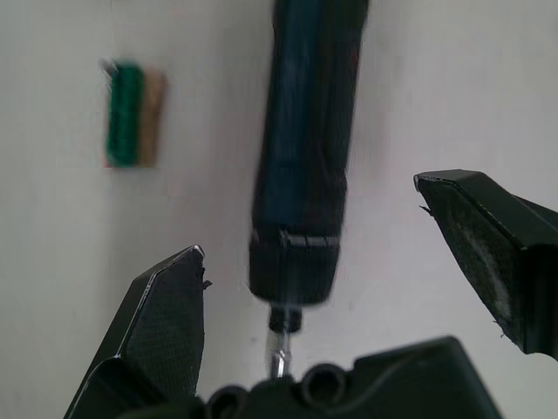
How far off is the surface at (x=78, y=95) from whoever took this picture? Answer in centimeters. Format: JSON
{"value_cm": 15.1}
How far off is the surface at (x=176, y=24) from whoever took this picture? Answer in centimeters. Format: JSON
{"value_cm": 15.0}
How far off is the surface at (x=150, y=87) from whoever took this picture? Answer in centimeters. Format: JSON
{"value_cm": 15.0}
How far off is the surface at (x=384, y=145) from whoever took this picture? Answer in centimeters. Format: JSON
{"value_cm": 14.4}
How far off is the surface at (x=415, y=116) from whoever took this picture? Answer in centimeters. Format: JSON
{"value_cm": 14.5}
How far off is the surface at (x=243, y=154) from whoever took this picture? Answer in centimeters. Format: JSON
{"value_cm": 15.4}
